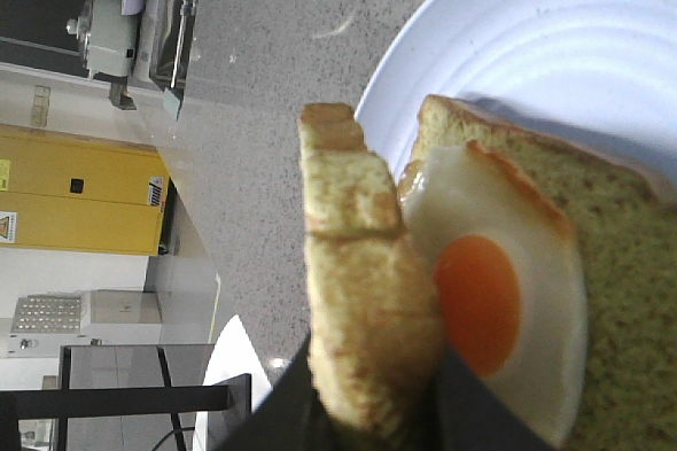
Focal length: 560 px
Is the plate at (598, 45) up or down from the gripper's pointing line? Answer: up
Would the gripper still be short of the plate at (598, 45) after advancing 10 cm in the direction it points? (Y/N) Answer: N
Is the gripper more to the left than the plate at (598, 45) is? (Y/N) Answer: Y
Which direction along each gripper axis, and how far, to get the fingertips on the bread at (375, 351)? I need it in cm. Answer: 0.1 to the left, 2.5 up, 3.3 back
